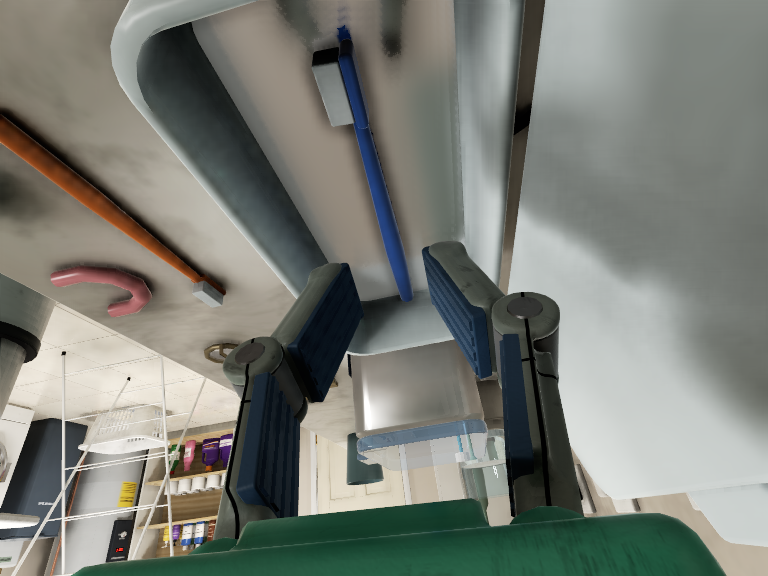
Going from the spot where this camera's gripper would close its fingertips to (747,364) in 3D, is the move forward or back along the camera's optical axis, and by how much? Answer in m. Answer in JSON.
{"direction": "back", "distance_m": 0.044}

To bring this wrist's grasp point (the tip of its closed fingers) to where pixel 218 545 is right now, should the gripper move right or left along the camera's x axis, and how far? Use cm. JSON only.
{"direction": "left", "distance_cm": 2.8}

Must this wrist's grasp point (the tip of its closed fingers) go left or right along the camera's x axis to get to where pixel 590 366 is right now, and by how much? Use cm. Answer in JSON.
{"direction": "right", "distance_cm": 8.1}

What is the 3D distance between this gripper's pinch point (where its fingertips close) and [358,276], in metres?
0.14

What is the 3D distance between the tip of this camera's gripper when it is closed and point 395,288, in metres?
0.16

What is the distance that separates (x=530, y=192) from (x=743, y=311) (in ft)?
0.25

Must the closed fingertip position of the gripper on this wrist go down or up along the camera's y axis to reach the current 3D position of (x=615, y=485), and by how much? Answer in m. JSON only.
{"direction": "down", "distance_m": 0.092}

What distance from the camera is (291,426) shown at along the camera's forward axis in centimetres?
9.4

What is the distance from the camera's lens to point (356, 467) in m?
0.79

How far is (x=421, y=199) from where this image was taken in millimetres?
208

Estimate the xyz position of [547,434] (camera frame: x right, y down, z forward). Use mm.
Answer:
(28, 25, 67)

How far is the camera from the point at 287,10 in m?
0.13

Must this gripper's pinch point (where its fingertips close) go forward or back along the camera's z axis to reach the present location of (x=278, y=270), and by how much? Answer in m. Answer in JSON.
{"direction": "forward", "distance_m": 0.054}

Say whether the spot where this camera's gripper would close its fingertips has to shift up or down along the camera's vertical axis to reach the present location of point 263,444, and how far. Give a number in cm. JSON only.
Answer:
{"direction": "down", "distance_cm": 2.8}

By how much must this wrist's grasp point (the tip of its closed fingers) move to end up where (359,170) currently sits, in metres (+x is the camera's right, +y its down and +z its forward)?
(-0.014, -0.060, 0.060)

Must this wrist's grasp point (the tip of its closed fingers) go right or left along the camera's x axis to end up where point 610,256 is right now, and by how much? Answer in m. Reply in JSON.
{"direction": "right", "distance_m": 0.063}

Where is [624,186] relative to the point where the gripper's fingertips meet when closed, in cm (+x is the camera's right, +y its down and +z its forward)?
(5.6, -2.8, -3.3)

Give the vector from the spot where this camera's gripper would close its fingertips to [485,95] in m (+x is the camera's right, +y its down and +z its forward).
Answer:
(0.033, -0.071, 0.009)

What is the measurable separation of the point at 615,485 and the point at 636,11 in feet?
0.64

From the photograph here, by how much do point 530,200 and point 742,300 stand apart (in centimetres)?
7.6
